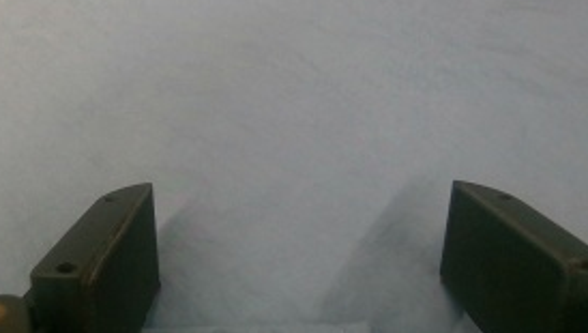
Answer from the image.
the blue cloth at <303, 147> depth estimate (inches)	5.7
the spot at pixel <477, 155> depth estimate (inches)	5.8
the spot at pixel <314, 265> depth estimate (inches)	4.5
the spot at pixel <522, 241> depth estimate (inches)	3.2
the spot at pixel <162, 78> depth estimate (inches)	6.3
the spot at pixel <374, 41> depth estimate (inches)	6.8
